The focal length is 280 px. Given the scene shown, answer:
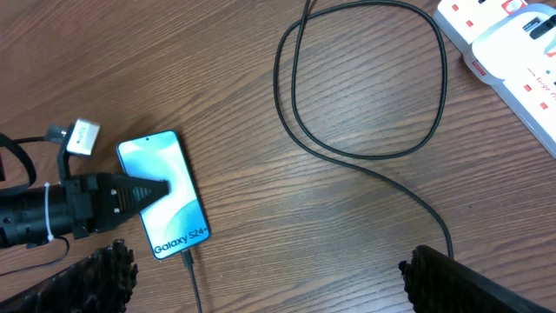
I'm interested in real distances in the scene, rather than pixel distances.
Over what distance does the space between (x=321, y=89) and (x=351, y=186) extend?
0.12 meters

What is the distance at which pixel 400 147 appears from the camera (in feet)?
1.08

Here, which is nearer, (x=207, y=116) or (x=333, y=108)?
(x=333, y=108)

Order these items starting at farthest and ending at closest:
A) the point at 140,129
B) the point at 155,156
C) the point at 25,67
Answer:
the point at 25,67
the point at 140,129
the point at 155,156

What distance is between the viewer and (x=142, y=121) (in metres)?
0.42

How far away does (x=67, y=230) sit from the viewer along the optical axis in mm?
292

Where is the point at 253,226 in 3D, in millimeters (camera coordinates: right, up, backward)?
(-29, -94, -376)

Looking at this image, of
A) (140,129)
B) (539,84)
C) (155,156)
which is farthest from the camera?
(140,129)

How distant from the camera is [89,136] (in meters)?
0.32

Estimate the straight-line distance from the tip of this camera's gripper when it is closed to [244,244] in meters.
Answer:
0.30

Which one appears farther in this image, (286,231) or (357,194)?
(286,231)

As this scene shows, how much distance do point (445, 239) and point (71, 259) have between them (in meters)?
0.55

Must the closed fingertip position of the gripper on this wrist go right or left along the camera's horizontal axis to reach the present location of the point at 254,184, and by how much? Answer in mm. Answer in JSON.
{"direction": "left", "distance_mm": 27}

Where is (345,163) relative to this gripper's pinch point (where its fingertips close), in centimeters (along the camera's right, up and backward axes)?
(8.5, 2.5, -24.8)

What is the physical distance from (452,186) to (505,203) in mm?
54

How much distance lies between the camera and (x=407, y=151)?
325 millimetres

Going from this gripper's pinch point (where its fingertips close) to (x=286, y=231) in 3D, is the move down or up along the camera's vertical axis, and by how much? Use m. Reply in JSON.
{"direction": "down", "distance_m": 0.063}

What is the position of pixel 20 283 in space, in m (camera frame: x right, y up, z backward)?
(-0.444, -0.223, -0.488)

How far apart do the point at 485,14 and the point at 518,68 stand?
7.0cm

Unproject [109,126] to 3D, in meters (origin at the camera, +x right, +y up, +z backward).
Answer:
(-0.257, 0.045, -0.435)

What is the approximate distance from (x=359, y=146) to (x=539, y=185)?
7.38 inches

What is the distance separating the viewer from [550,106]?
0.883 feet

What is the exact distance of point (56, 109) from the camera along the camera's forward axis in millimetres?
463

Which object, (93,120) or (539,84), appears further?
(93,120)

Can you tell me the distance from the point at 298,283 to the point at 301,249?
0.04m

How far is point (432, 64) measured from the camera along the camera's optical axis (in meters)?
0.32

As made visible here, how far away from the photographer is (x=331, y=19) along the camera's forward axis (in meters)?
0.35
